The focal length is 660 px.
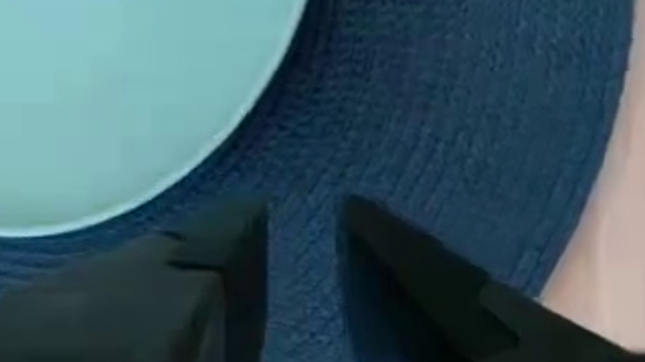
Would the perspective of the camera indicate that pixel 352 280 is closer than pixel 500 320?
No

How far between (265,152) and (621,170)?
0.103 m

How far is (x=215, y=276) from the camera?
0.073m

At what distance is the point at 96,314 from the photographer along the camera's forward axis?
0.053m

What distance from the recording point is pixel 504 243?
20.0 centimetres

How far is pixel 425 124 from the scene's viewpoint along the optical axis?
202 mm

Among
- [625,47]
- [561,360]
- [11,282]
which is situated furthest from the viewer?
[11,282]

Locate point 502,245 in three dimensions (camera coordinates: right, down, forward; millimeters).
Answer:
(51, 18, 200)

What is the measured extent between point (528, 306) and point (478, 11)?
0.142 meters

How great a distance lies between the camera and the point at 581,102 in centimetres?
19.5

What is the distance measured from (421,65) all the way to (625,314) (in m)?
0.090

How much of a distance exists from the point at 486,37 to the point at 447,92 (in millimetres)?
19

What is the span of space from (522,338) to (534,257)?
5.53 inches

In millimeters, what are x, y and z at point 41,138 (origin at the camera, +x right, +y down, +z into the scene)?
(-95, -14, 212)

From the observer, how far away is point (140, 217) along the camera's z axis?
0.711ft

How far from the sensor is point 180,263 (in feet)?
0.246

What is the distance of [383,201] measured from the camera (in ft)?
0.672

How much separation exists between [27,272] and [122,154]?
6.1 centimetres

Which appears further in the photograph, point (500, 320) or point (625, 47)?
point (625, 47)

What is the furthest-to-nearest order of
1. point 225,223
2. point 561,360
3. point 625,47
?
point 625,47
point 225,223
point 561,360

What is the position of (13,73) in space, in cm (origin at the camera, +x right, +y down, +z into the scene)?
(-10.7, -3.7, 21.4)

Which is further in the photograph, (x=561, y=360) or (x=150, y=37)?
(x=150, y=37)

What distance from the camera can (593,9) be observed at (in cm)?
19.2
